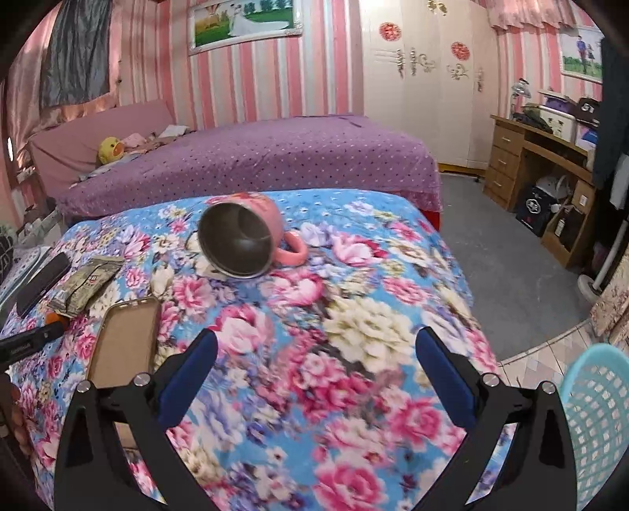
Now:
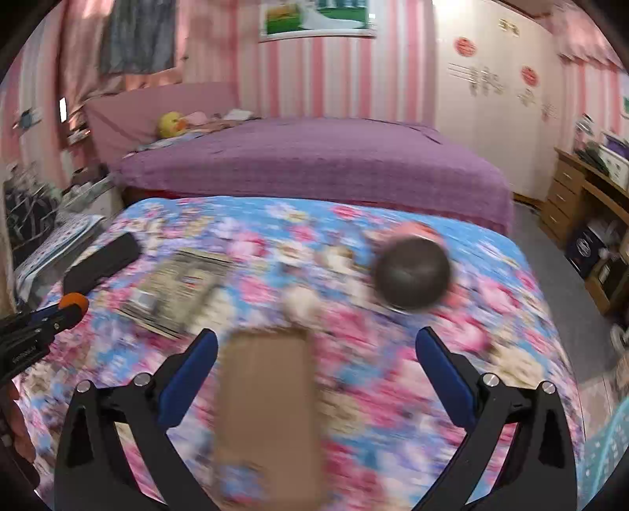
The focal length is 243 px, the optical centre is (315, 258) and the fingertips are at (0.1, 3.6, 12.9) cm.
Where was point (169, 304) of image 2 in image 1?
[75, 295]
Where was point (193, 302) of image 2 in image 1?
[89, 292]
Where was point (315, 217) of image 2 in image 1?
[191, 211]
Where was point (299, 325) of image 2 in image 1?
[154, 297]
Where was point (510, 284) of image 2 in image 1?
[378, 236]
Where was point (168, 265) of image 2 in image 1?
[82, 270]
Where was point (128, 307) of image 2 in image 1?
[53, 302]
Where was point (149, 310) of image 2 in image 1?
[64, 302]
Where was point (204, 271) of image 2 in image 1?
[103, 269]
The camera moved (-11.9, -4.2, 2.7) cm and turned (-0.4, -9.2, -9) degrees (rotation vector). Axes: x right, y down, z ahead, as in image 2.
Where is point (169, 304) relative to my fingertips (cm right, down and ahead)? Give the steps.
Same point in image 1: (75, 295)
Lens distortion: too large to triangulate
Depth by eye: about 20.1 cm
Right of the camera: about -14.1 cm
Down from the camera: about 4.4 cm
Offset = (right, down, depth) - fingertips = (-14.1, 4.4, 20.1) - (0.1, 3.6, 12.9) = (-14.2, 0.8, 7.2) cm
Between the fingers? no
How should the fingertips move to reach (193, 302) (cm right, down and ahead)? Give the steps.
Same point in image 1: (89, 292)
Lens distortion: too large to triangulate
Depth by eye: about 20.8 cm
Right of the camera: about -11.6 cm
Down from the camera: about 4.3 cm
Offset = (right, down, depth) - fingertips = (-11.6, 4.3, 20.8) - (0.1, 3.6, 12.9) = (-11.7, 0.7, 7.9) cm
Between the fingers? no
